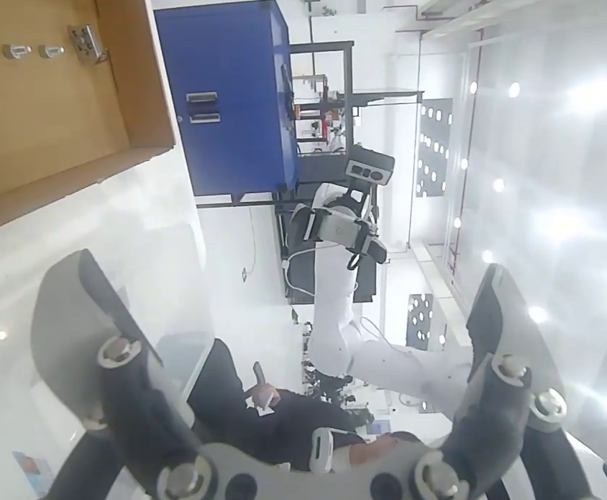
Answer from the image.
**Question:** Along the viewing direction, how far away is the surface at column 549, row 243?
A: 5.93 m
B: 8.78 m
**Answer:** A

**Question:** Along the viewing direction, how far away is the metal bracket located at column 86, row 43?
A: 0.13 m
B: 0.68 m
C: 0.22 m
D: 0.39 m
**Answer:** D

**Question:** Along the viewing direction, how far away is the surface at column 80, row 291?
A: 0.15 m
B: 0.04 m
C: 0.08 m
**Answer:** C

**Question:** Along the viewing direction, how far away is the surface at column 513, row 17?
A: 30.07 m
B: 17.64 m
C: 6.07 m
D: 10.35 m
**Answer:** C

